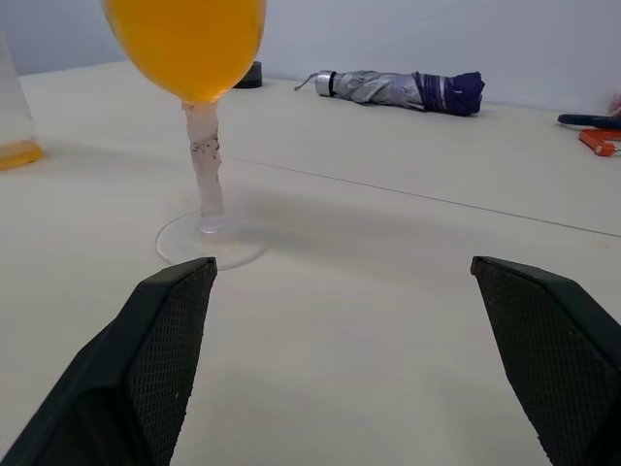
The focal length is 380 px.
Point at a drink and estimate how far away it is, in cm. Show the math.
Pixel: (195, 48)
Opposite edges: (125, 50), (256, 50)
Span in the image = 256 - 125 = 131 px
Physical span: about 5.9 cm
Depth = focal length * physical span / span in the image = 380 * 5.9 / 131 = 17.1 cm
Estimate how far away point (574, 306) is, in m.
0.068
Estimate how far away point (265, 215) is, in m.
0.259
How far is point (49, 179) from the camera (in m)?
0.304
